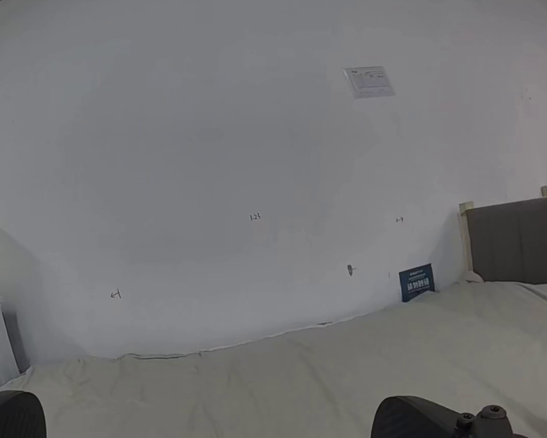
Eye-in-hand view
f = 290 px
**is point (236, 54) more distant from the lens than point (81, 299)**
Yep

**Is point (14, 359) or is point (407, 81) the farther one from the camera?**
Point (407, 81)

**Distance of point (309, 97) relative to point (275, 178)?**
~407 mm

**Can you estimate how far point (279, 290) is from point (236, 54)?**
~1061 mm

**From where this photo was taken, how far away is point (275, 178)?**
~1181 mm

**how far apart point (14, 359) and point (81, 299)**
~493 mm

